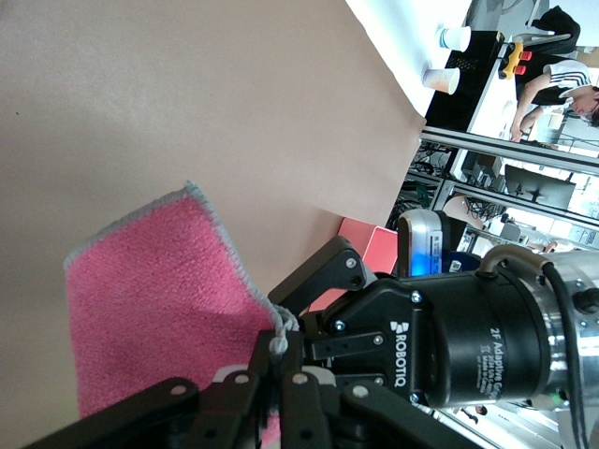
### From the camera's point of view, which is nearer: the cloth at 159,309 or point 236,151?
The cloth at 159,309.

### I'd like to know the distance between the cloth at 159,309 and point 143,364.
3.2 cm.

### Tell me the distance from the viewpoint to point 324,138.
81.1 cm.

